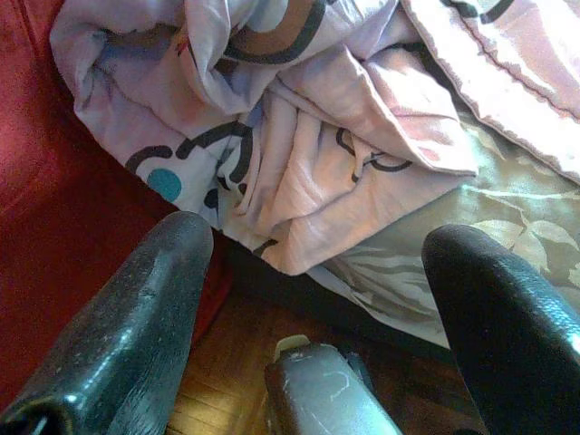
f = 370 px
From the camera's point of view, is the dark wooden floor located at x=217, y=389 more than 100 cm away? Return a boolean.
false

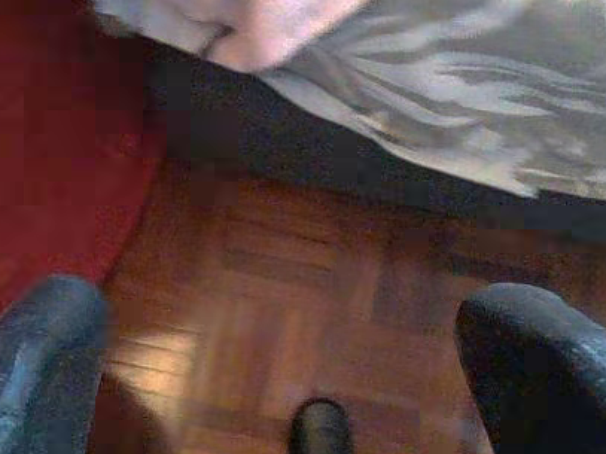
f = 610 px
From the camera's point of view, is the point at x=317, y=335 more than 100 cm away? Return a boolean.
false

